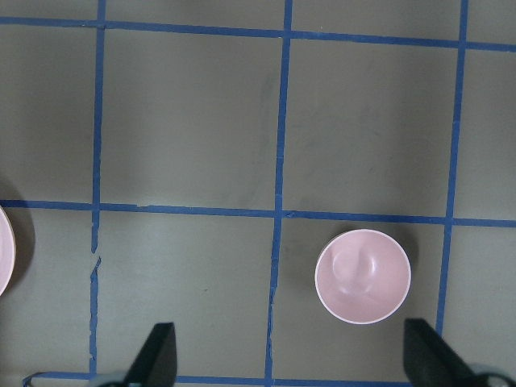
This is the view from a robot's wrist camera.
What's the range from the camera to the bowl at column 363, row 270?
Around 51.1 centimetres.
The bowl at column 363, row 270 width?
Around 11.6 centimetres.
